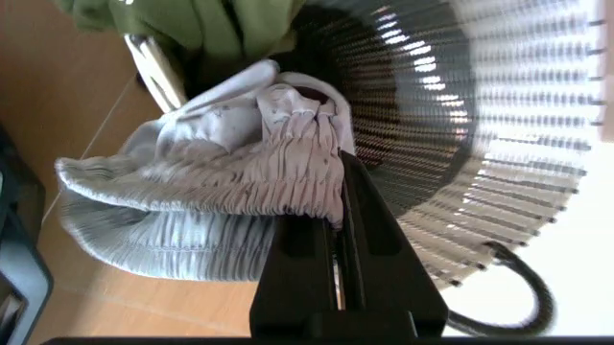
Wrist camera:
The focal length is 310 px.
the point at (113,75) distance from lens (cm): 49.8
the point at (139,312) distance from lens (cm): 59.7
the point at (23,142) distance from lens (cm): 47.6
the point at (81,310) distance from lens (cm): 55.3
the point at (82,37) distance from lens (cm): 47.0
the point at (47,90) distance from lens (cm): 46.9
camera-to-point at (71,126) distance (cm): 49.4
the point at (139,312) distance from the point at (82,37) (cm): 49.5
